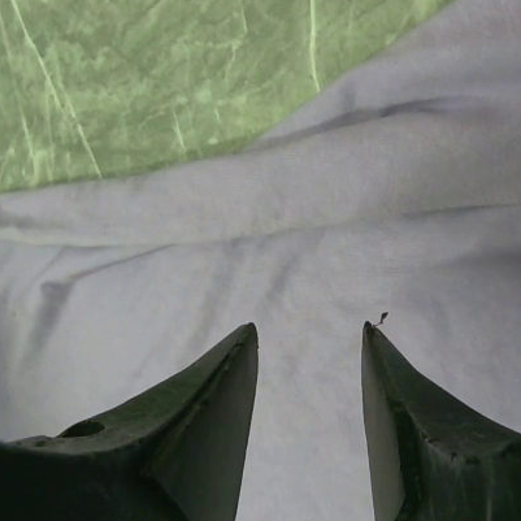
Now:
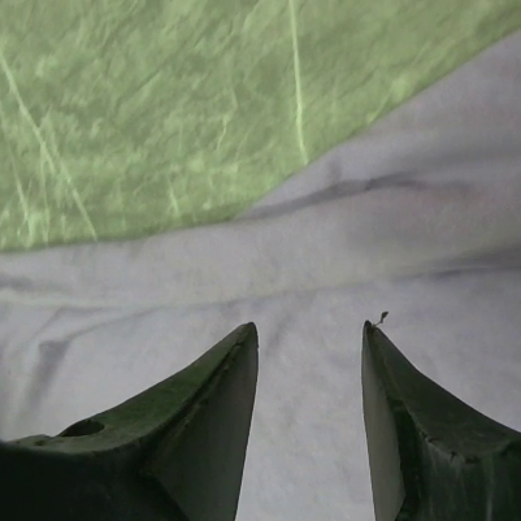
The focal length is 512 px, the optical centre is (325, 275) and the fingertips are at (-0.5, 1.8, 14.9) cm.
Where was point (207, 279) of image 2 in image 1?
[210, 215]
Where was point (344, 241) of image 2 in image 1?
[355, 172]
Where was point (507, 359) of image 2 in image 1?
out of view
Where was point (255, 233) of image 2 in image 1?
[260, 163]
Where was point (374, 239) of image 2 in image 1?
[387, 171]
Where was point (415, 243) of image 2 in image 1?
[430, 175]
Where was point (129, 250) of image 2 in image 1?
[132, 185]
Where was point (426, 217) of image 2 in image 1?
[445, 146]
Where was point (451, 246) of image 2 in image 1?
[470, 178]
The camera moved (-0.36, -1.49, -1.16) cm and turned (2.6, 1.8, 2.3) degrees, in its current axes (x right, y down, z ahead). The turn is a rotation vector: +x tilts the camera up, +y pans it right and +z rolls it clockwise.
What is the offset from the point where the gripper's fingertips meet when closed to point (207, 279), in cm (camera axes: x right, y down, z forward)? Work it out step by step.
Same point in image 1: (210, 215)
Lens distortion: small
Without the rotation = (210, 215) rotated by (-2.6, -1.8, -2.3) degrees = (192, 243)
Shift in y = 243 - 279 = -36 px
Pixels from centre = 243 - 275 = -32 px
Depth = (focal length * move down - pixels from centre * move ahead) / shift = (512 * (-1.49) - (-32) * (-1.16)) / (-36) = (-762.88 - 37.12) / (-36) = -800 / (-36) = 22.2 cm
Right of the camera = (x - centre x) * depth / focal length = (207 - 325) * 22.2 / 512 = -5.1 cm
Down from the camera = (y - centre y) * depth / focal length = (279 - 275) * 22.2 / 512 = 0.2 cm
From the fingertips = (right, down, depth) - fingertips = (-5.1, 0.2, 22.2) - (-0.5, 1.8, 14.9) = (-4.6, -1.6, 7.3) cm
Is that point where the fingertips would close? no
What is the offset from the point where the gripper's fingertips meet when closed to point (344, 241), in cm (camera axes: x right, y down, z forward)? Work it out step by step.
Same point in image 1: (355, 172)
Lens distortion: small
Without the rotation = (355, 172) rotated by (-2.6, -1.8, -2.3) degrees = (335, 195)
Shift in y = 195 - 241 = -46 px
Pixels from centre = 195 - 275 = -80 px
Depth = (focal length * move down - pixels from centre * move ahead) / shift = (512 * (-1.49) - (-80) * (-1.16)) / (-46) = (-762.88 - 92.8) / (-46) = -855.68 / (-46) = 18.6 cm
Right of the camera = (x - centre x) * depth / focal length = (344 - 325) * 18.6 / 512 = 0.7 cm
Down from the camera = (y - centre y) * depth / focal length = (241 - 275) * 18.6 / 512 = -1.2 cm
From the fingertips = (right, down, depth) - fingertips = (0.7, -1.2, 18.6) - (-0.5, 1.8, 14.9) = (1.2, -3.0, 3.7) cm
Is that point where the fingertips would close? no
